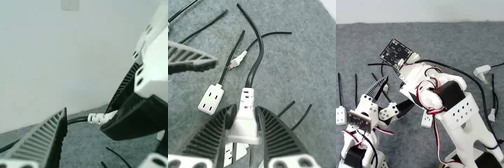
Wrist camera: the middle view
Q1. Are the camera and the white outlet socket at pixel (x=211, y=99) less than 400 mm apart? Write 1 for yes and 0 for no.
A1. 1

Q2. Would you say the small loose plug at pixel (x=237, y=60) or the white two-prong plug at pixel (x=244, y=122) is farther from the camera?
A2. That's the small loose plug.

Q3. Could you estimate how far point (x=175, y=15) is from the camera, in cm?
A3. I'd estimate 31.4 cm.

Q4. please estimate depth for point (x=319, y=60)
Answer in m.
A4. It's about 0.360 m away.

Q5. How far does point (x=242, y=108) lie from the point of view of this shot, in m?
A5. I'd say 0.114 m.

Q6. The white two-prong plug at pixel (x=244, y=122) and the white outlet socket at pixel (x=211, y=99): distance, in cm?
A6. That's roughly 18.6 cm.

